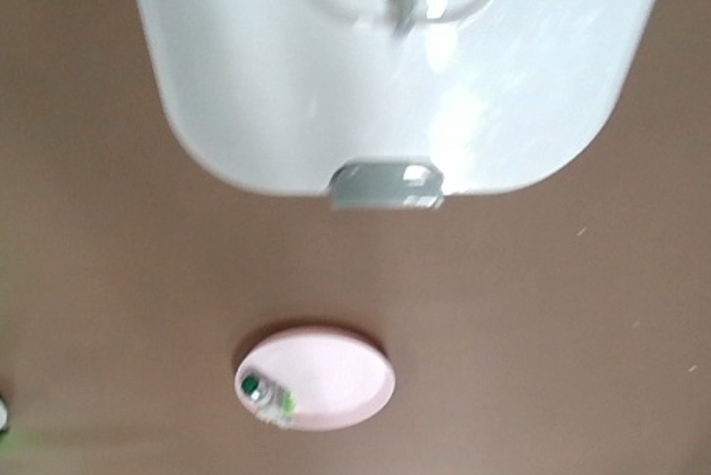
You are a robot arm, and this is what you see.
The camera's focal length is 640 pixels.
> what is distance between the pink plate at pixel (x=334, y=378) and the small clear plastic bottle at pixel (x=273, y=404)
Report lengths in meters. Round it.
0.08
